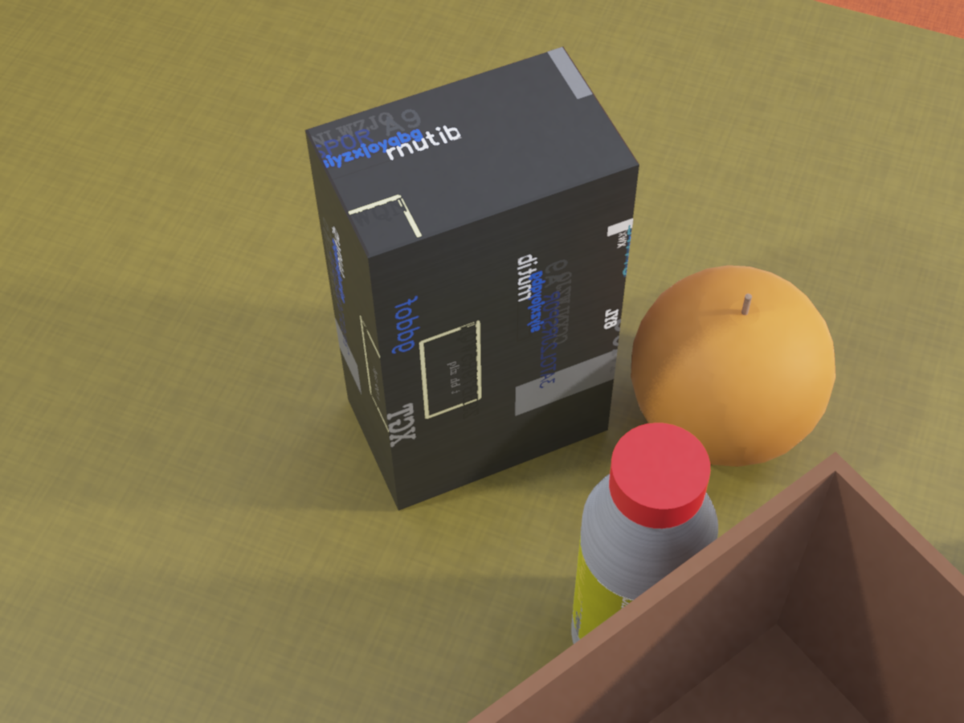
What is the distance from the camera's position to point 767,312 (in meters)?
0.552

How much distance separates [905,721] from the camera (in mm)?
512

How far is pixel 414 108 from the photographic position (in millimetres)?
484

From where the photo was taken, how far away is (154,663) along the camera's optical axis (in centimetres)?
55.5

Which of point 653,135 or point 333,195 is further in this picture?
point 653,135

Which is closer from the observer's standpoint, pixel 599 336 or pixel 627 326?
pixel 599 336

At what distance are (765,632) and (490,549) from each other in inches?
4.27

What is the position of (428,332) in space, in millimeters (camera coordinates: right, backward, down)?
(-18, -497, -9)

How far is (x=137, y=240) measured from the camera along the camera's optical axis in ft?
2.181

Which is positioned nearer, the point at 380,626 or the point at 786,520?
the point at 786,520

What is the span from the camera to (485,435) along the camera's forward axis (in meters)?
0.569

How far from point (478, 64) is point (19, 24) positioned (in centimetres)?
22.9

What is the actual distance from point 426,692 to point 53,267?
258mm

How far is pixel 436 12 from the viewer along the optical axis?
2.434 ft

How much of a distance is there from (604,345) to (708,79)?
0.713 ft

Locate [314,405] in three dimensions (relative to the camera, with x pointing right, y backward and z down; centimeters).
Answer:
(-6.9, -61.6, 1.8)

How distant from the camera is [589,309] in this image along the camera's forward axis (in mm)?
528

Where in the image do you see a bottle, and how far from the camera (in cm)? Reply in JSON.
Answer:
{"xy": [641, 521], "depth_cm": 45.6}
